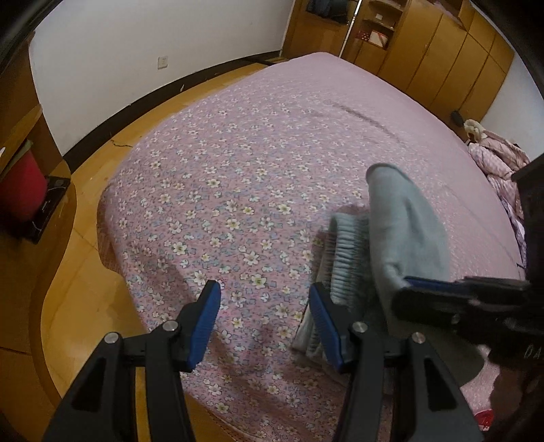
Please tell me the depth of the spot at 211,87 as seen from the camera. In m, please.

roughly 1.389 m

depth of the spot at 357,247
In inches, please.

roughly 6.3 in

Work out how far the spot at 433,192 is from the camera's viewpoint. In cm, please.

roughly 30.5 cm

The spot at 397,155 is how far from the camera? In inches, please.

roughly 13.1 in

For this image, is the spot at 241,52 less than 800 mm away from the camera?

nope

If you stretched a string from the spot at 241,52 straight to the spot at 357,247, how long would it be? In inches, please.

roughly 98.7 in

